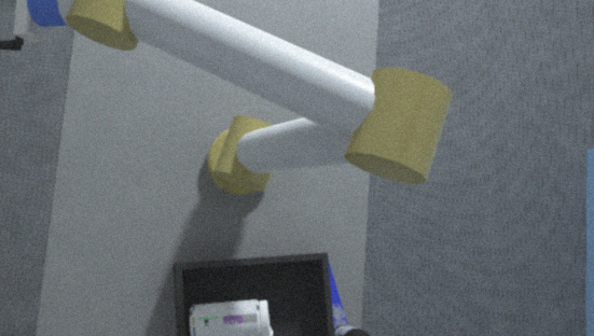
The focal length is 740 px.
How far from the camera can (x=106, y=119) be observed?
4.882 feet

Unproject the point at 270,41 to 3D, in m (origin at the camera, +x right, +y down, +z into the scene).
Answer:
(-0.035, -0.163, 0.954)

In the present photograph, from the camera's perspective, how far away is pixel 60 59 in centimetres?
228.1

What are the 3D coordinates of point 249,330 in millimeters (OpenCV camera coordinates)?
(-87, 298, 1373)

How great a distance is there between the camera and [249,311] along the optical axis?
1.379 meters

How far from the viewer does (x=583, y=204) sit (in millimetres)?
2617

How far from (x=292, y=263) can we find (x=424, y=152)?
68.7cm

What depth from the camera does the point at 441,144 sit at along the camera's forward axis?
2.529 m

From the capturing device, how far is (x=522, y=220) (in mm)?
2559

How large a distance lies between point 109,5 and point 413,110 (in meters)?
0.422

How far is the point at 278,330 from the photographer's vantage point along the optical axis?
1.510 m

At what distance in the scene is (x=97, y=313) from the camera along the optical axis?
1437mm

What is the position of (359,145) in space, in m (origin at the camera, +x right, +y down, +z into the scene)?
(0.075, -0.027, 0.903)

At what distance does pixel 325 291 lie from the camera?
1468 millimetres
